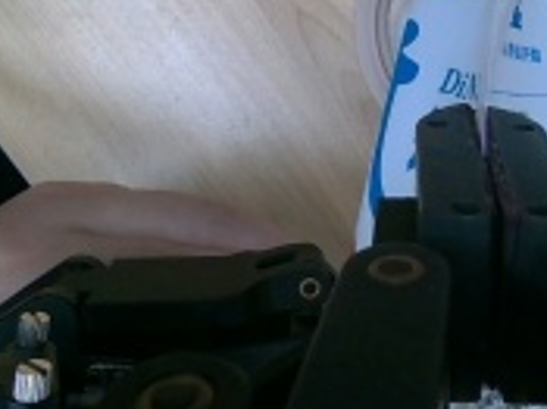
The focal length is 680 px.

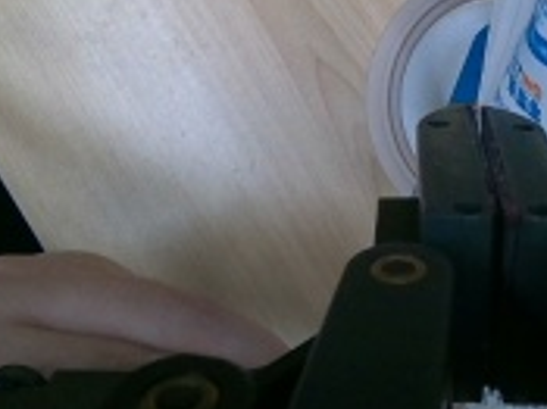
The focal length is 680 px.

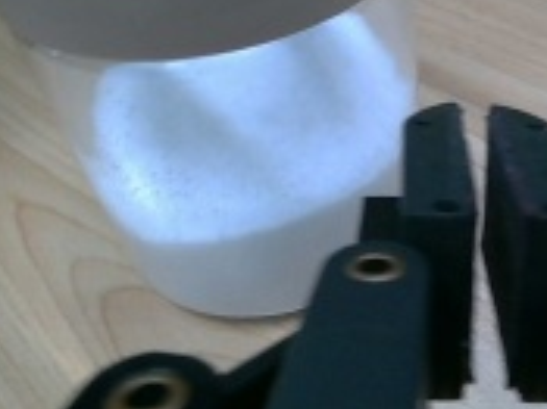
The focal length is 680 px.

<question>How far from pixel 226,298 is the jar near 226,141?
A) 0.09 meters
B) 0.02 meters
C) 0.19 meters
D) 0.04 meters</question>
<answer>D)</answer>
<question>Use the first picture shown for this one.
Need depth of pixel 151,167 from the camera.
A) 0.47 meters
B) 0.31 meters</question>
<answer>B)</answer>
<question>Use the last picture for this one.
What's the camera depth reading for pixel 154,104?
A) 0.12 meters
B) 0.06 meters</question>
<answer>A)</answer>
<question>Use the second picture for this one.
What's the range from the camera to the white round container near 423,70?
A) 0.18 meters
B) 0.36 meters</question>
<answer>A)</answer>
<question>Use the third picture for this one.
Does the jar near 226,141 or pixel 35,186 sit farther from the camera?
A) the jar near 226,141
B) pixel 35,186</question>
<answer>B)</answer>
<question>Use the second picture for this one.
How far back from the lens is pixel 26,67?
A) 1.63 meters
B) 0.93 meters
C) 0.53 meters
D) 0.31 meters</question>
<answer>D)</answer>
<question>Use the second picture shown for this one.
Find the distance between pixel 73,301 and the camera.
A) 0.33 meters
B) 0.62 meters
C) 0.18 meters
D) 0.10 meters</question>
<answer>C)</answer>
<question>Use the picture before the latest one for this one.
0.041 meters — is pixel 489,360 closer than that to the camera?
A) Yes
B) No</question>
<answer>B)</answer>
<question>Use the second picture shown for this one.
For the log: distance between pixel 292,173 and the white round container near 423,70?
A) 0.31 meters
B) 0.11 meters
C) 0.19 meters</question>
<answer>B)</answer>
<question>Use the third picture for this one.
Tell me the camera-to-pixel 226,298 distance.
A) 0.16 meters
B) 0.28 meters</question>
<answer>A)</answer>
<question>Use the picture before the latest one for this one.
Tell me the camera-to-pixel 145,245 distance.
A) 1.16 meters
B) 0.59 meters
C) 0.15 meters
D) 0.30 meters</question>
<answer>D)</answer>
